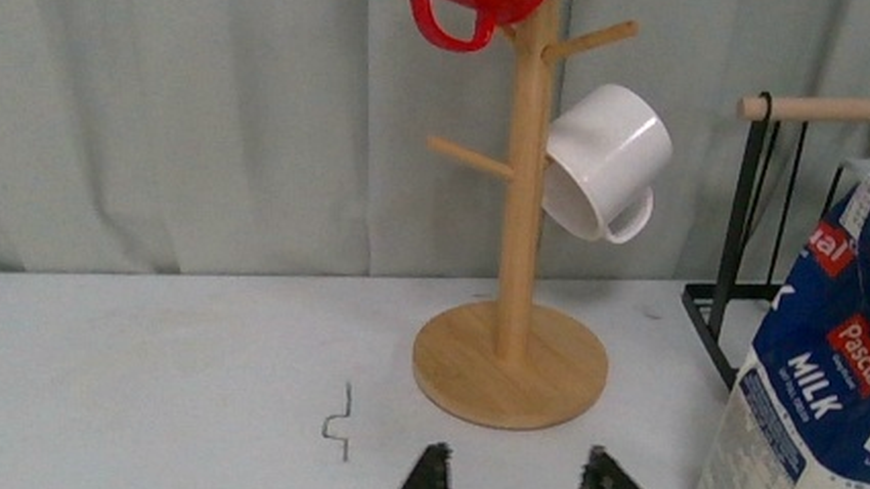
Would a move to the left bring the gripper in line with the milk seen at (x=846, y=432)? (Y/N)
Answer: N
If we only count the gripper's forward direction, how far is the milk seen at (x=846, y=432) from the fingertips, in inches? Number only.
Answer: 6.0
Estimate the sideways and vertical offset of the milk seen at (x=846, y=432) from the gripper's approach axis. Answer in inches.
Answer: right by 5.7, down by 5.0
